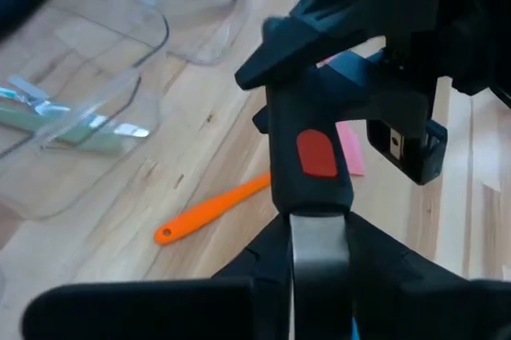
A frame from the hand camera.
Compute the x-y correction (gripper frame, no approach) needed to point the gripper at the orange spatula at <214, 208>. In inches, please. left by 3.1; down by 2.7
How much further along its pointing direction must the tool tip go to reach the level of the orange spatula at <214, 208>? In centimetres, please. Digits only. 14.9
